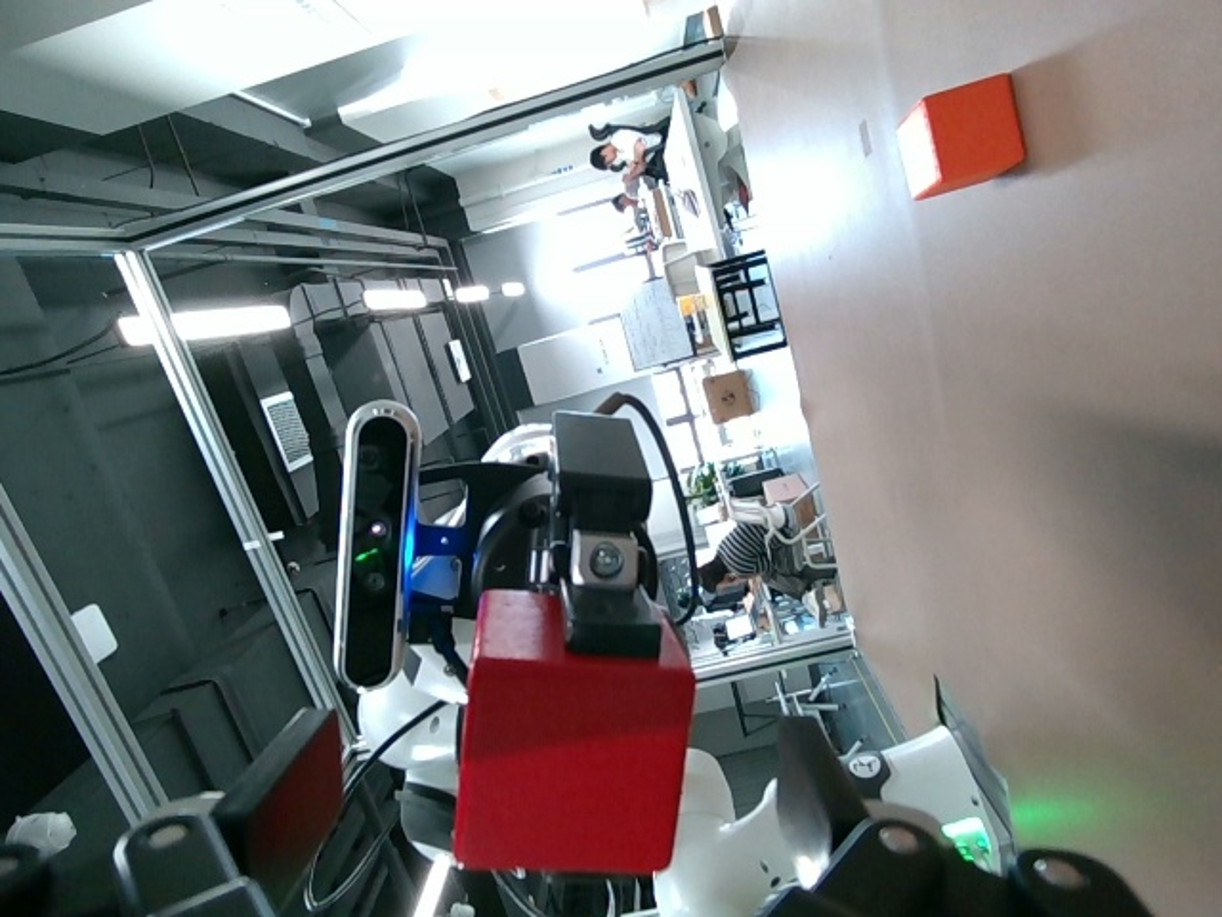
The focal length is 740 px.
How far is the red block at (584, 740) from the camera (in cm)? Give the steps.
Physical span: about 6.5 cm
Endpoints: (465, 726), (683, 752)
Span in pixels = sqrt((683 - 465)^2 + (752 - 726)^2) = 220 px
Distance from the camera = focal length * physical span / span in pixels = 740 * 6.5 / 220 = 21.9 cm
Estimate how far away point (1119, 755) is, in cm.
47.3
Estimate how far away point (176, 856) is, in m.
0.101
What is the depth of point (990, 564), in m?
0.624
